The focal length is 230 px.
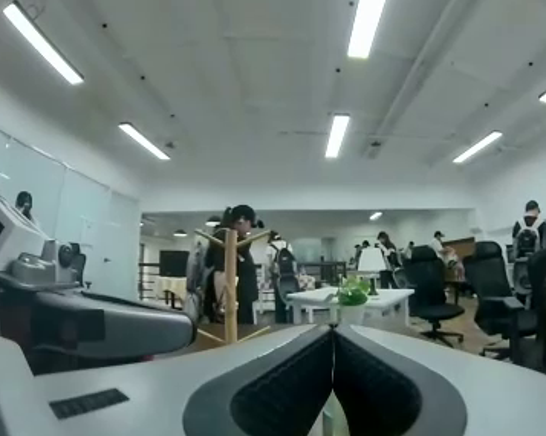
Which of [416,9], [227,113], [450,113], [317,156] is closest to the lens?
[416,9]

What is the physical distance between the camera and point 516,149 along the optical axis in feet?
9.55

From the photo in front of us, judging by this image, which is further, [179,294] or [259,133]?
[259,133]

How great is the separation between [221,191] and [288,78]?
287.1 centimetres

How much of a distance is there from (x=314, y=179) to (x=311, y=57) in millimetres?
2695

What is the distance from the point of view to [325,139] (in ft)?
15.11

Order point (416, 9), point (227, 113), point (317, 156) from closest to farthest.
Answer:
point (416, 9), point (227, 113), point (317, 156)

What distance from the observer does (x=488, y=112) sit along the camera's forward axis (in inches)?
104.97

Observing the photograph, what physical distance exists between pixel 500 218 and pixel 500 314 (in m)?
3.99

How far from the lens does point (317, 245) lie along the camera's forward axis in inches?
206.11

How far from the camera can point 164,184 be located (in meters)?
5.37

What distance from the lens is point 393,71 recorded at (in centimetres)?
262.8

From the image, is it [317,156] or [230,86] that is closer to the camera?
[230,86]

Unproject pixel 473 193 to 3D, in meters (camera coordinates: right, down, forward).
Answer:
(4.949, -0.605, 4.374)

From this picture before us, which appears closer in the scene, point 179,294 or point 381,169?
point 179,294

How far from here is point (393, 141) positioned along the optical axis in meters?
4.13

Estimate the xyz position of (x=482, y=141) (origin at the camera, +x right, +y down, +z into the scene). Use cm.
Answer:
(335.9, -128.9, 267.5)

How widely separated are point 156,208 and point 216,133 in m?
2.16

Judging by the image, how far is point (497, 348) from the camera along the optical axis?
3.891 ft

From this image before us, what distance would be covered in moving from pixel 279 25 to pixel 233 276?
3.05m

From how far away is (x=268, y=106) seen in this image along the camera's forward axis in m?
3.88

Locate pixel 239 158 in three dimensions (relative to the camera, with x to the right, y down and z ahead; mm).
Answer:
(-784, -1331, 5264)

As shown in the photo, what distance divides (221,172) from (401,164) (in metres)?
4.19
